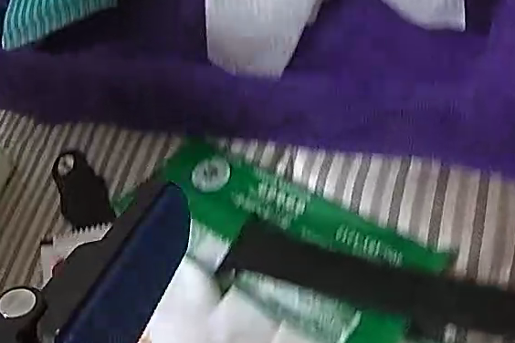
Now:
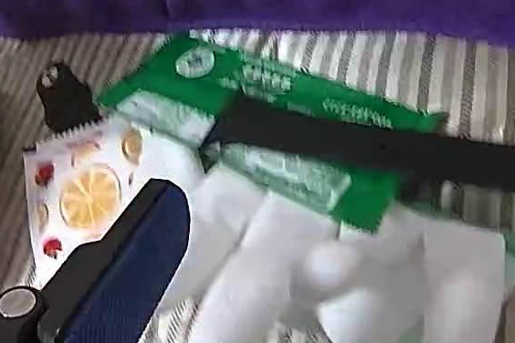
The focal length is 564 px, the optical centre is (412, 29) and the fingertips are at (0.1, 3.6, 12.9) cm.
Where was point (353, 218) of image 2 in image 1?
out of view
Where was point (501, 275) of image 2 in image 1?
out of view
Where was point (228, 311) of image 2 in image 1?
out of view
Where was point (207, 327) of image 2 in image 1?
out of view
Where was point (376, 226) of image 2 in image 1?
out of view
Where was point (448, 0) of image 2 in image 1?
[462, 136]
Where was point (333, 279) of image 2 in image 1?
out of view
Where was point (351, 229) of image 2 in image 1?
out of view
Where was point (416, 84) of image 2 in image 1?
[428, 216]
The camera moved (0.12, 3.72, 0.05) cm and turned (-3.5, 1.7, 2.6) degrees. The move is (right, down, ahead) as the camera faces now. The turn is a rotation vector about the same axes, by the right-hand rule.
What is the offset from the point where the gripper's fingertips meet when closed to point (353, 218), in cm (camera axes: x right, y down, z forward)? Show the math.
Match in image 1: out of view, so can't triangulate
Depth by eye ≈ 15.6 cm
Right of the camera ≈ -1.7 cm
Down from the camera ≈ 5.5 cm
From the fingertips = (right, down, depth) - fingertips = (-1.7, 5.5, 15.6) - (0.1, 3.6, 12.9) = (-1.8, 1.9, 2.7) cm
Is that point where the fingertips would close? no
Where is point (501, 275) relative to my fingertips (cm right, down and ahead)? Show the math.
Match in image 1: out of view, so can't triangulate
Depth by eye ≈ 14.3 cm
Right of the camera ≈ 2.5 cm
Down from the camera ≈ 6.7 cm
From the fingertips = (right, down, depth) - fingertips = (2.5, 6.7, 14.3) - (0.1, 3.6, 12.9) = (2.4, 3.1, 1.4) cm
Is that point where the fingertips would close? no
